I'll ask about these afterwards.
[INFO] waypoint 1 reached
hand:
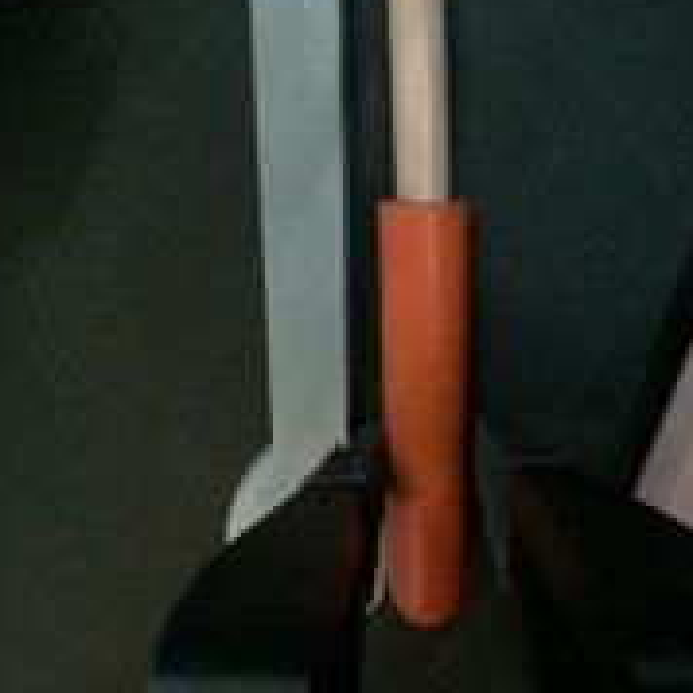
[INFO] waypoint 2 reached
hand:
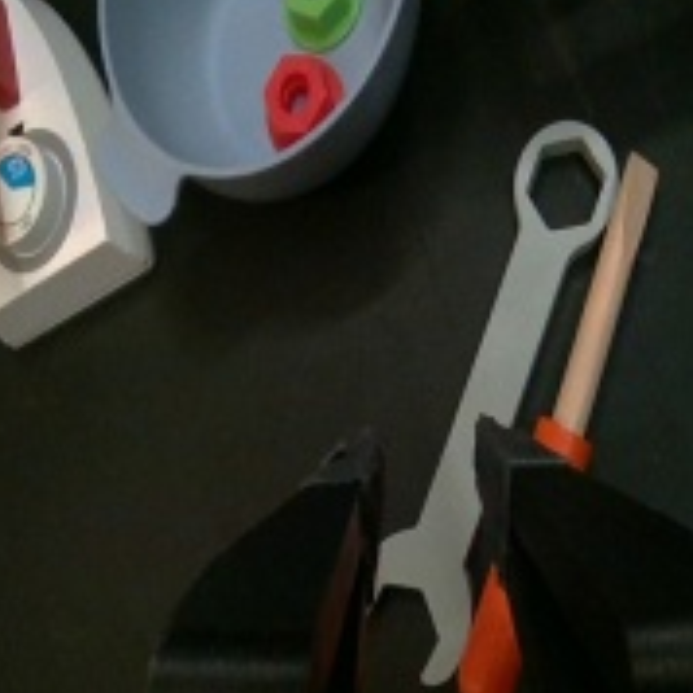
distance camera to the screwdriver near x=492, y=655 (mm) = 203
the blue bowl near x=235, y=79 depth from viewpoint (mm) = 271
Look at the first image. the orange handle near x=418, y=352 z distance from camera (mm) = 137
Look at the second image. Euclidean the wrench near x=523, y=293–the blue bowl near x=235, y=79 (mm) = 142
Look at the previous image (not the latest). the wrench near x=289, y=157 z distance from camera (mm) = 140
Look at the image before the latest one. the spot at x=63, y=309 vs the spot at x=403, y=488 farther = spot at x=63, y=309
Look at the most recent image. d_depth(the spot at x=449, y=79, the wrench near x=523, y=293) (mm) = 35
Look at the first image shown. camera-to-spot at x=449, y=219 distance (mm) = 133
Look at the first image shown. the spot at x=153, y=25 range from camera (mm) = 150
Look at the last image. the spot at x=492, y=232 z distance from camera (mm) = 241
